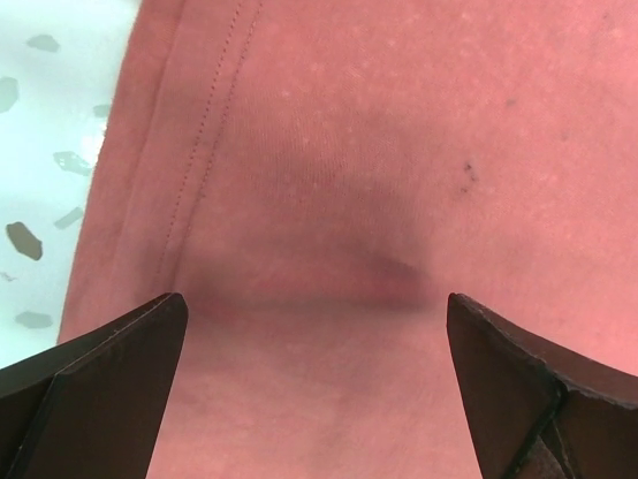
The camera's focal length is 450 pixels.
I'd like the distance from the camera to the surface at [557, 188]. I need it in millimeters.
159
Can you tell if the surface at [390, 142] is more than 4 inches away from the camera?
yes
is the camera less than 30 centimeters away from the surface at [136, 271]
yes
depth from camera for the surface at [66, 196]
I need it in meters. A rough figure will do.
0.15
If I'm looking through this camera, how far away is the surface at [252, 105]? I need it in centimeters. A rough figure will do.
14
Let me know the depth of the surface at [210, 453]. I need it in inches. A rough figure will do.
7
